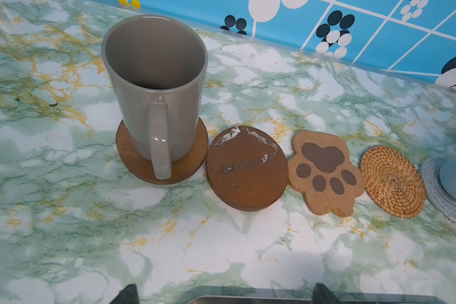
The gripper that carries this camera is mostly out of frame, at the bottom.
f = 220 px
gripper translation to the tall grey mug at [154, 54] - left 6.3 cm, up 8.4 cm, forward 17.2 cm
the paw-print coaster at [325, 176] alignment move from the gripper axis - right 14.3 cm, down 5.9 cm
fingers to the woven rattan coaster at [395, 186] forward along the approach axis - 21.5 cm
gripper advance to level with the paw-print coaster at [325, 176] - 20.6 cm
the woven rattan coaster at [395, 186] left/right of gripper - right
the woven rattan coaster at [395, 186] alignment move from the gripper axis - right 25.5 cm, down 8.0 cm
